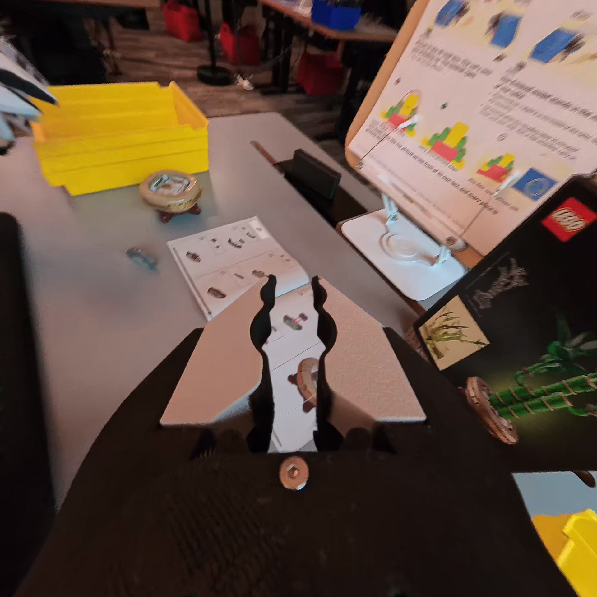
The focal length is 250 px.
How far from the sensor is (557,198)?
7.96 inches

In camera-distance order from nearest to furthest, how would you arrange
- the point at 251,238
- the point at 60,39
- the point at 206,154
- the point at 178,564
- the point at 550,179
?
the point at 178,564, the point at 550,179, the point at 251,238, the point at 206,154, the point at 60,39

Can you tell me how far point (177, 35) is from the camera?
11.061ft

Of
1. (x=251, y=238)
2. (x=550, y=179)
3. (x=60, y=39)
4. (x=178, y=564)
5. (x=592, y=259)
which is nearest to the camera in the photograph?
(x=178, y=564)

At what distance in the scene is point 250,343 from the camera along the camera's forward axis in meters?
0.087

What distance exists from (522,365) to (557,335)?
0.138 feet

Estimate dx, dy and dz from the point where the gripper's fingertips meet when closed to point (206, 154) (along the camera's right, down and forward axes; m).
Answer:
(-0.199, -0.300, 0.392)

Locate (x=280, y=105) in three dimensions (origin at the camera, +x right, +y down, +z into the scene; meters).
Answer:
(-0.191, -2.029, 2.634)

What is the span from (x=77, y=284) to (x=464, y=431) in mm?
483

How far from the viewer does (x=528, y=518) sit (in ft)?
0.156

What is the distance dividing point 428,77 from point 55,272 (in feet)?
1.953

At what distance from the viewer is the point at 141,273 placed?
39.7 cm

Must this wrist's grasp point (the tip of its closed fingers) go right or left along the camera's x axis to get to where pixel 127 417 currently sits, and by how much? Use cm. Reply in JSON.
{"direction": "left", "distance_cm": 4.2}

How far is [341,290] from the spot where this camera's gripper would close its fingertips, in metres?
0.291

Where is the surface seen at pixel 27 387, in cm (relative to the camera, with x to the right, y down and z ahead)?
(-29.6, 9.8, 27.4)

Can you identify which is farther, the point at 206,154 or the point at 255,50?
the point at 255,50

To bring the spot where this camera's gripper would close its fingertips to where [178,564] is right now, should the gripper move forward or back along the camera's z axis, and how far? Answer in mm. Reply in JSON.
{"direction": "back", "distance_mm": 114}

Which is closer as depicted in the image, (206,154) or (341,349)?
(341,349)

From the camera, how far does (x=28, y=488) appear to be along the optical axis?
0.227m

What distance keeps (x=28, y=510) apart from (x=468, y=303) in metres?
0.471

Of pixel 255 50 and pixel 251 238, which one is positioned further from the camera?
pixel 255 50

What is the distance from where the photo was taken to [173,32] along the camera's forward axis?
336.3 cm

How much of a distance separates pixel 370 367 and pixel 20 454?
0.353 m

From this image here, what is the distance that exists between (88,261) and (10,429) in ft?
0.797

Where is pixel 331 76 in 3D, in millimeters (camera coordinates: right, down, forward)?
(375, -2542, 2861)

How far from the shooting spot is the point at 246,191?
21.88 inches

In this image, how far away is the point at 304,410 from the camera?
0.315m
